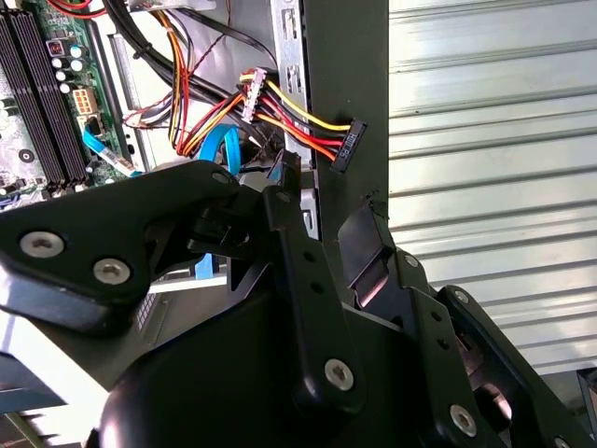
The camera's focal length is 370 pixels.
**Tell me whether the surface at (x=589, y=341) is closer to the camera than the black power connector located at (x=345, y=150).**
No.

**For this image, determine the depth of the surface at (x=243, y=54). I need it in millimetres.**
316

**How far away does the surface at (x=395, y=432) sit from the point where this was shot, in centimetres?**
6.8

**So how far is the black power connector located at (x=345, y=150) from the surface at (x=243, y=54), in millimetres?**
200

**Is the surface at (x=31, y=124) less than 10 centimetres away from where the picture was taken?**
No.

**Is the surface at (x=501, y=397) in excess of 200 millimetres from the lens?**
No.

